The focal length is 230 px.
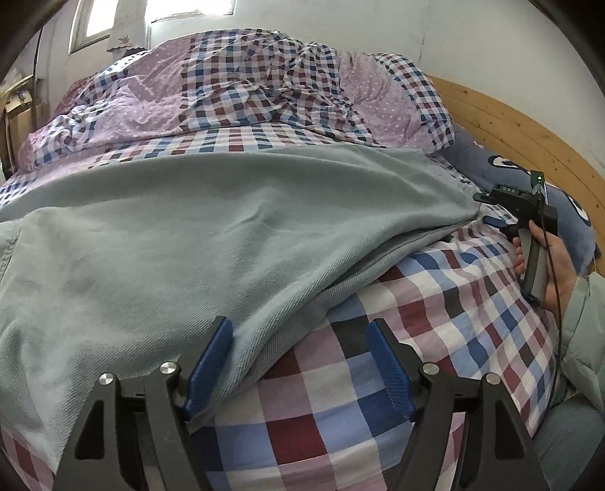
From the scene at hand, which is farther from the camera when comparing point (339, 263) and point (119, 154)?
point (119, 154)

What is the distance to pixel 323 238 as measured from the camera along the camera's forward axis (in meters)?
0.172

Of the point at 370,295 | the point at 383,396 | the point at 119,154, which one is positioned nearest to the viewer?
the point at 383,396

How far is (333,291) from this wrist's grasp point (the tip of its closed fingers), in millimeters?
29

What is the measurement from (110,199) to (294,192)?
0.181 m

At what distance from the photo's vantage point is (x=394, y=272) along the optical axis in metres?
0.172

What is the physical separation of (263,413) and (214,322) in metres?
0.051

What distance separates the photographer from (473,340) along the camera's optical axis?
141 mm

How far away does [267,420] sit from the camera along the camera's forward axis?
0.308ft

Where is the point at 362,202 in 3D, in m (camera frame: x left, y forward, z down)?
(-0.069, 0.241, -0.064)

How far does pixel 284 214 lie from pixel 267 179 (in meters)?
0.046

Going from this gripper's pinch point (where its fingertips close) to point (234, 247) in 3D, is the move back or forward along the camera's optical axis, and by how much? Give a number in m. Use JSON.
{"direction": "forward", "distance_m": 0.022}

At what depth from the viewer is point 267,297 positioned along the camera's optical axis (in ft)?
0.429

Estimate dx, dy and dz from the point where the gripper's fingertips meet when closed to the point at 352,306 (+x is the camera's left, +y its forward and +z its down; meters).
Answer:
(-0.034, 0.012, -0.006)

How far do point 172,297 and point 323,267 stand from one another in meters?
0.092

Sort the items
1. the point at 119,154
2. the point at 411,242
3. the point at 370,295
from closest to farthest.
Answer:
the point at 370,295 < the point at 411,242 < the point at 119,154

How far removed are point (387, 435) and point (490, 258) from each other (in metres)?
0.281

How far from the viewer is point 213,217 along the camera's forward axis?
175mm

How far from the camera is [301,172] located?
0.729 ft

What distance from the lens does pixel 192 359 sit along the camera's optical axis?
77mm

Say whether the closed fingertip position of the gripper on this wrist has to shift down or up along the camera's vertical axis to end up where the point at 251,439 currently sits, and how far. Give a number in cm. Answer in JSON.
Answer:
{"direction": "down", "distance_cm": 5.0}

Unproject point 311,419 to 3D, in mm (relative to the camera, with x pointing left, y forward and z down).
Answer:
(-7, 97, 79)

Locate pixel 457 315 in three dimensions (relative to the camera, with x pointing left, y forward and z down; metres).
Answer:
(-0.130, 0.154, 0.044)

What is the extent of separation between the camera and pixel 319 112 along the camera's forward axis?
0.567m

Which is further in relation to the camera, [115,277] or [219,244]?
[219,244]

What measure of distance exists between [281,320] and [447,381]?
3.27 inches
